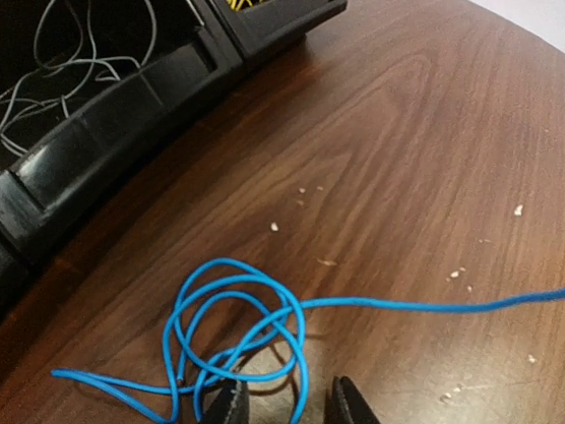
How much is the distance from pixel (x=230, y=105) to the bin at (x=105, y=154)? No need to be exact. 85 mm
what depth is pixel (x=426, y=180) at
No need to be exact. 154 mm
